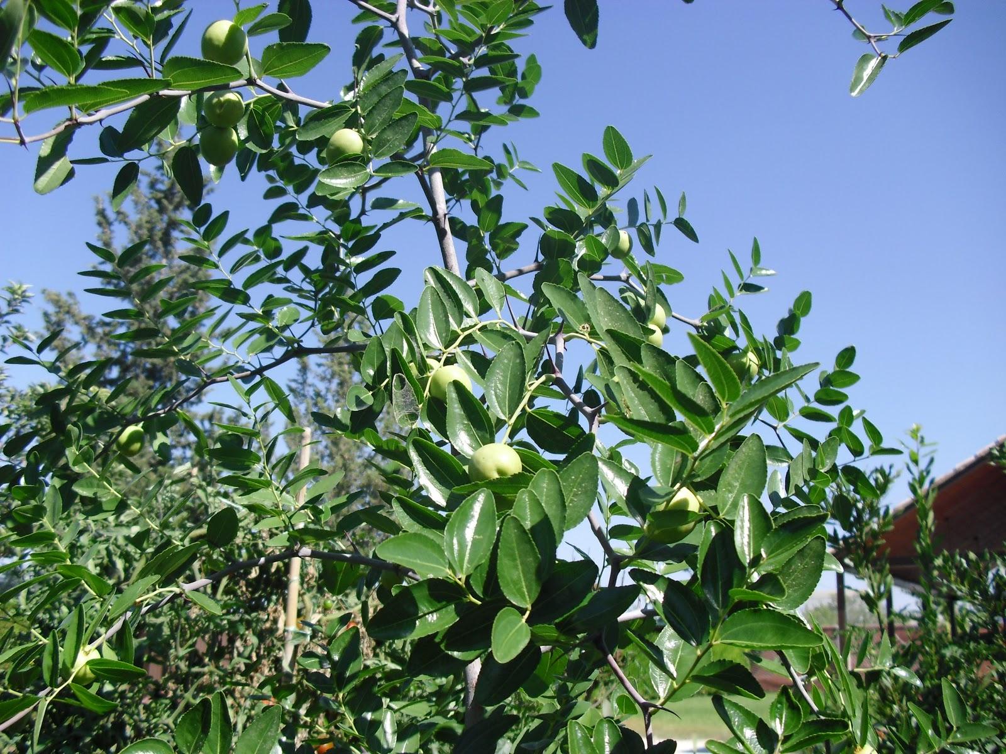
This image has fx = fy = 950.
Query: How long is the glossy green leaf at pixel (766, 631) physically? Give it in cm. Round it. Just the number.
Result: 6
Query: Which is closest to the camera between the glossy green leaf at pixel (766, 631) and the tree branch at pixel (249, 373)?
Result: glossy green leaf
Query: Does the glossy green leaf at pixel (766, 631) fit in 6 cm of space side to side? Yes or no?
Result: yes
